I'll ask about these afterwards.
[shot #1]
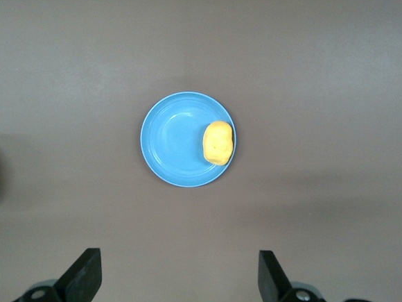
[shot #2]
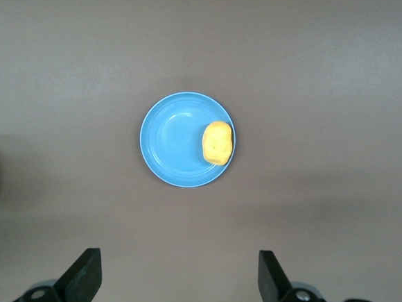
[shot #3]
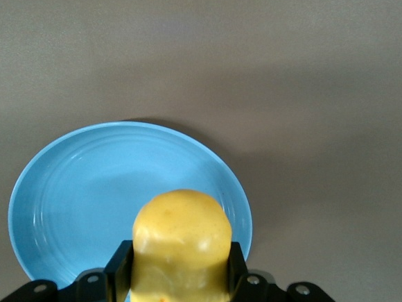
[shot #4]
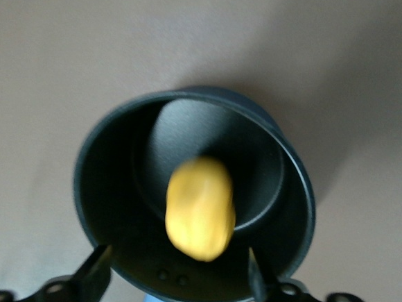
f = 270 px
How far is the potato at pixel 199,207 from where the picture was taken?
roughly 0.201 m
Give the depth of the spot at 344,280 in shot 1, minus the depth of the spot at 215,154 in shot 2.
0.084 m
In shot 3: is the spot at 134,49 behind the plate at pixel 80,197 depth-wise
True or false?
false
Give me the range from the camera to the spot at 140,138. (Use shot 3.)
roughly 0.212 m
